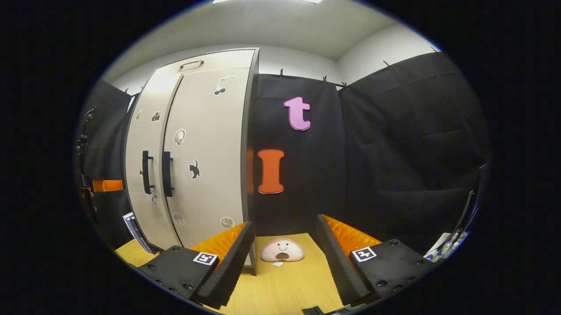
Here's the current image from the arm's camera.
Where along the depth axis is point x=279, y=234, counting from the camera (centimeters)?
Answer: Depth: 93 cm.
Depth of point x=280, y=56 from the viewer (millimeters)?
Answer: Approximately 1377 mm.
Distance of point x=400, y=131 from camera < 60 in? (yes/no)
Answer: yes
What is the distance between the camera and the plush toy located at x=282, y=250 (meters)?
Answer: Estimated at 0.59 m.
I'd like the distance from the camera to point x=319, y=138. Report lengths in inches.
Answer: Roughly 40 in from the viewpoint.
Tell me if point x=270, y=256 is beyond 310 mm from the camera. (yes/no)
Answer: yes
